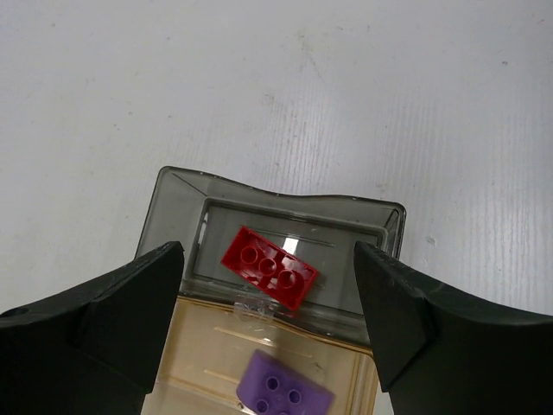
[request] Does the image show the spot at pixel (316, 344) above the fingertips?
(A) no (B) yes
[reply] A
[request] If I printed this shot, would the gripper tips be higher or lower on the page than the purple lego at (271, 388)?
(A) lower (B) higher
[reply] B
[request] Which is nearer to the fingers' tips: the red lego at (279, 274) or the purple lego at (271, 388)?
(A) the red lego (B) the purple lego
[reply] A
